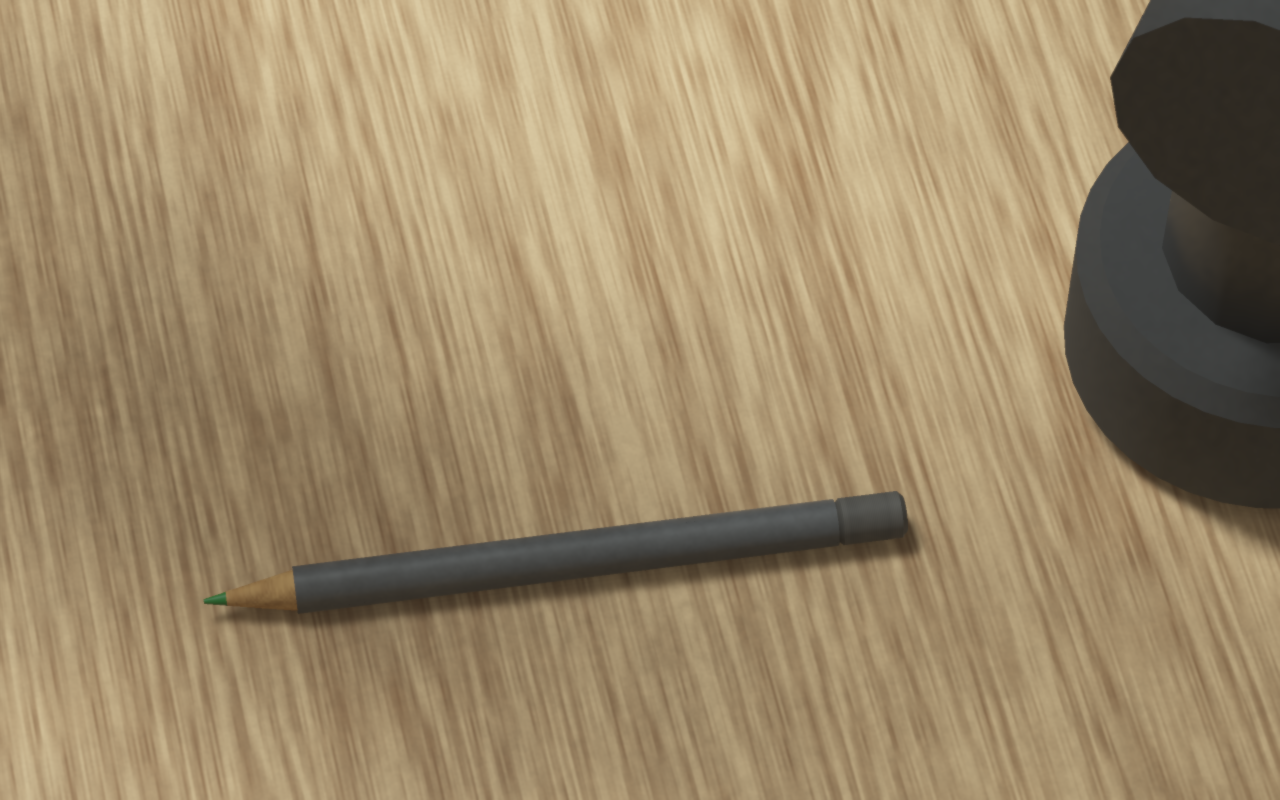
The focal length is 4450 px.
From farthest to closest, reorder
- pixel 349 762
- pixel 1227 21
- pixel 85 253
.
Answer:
pixel 85 253, pixel 349 762, pixel 1227 21

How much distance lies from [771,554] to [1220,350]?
90mm

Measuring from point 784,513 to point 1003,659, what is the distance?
0.156ft

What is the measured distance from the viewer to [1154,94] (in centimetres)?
74.2

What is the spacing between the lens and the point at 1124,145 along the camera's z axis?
2.846 ft

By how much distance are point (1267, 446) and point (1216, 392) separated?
1.4 centimetres

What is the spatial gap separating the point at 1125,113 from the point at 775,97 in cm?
13.6

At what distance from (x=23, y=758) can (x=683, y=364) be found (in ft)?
0.48

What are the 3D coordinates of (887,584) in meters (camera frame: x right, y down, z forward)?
(0.045, 0.034, 0.812)

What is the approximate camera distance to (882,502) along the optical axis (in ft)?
2.66

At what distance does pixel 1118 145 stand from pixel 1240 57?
0.14 meters

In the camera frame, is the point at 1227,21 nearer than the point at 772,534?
Yes

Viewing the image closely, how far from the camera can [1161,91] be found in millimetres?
741

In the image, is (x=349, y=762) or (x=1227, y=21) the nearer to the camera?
(x=1227, y=21)

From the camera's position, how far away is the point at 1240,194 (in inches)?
29.65

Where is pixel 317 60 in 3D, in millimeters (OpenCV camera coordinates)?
(-64, -67, 878)

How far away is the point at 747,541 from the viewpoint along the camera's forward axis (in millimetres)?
809

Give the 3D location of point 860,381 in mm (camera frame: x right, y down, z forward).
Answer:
(41, -3, 837)

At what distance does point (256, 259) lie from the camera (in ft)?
2.79

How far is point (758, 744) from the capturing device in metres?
0.79

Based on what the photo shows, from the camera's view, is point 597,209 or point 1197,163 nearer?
point 1197,163

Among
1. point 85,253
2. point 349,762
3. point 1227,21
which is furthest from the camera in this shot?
point 85,253

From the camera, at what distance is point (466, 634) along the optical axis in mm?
806
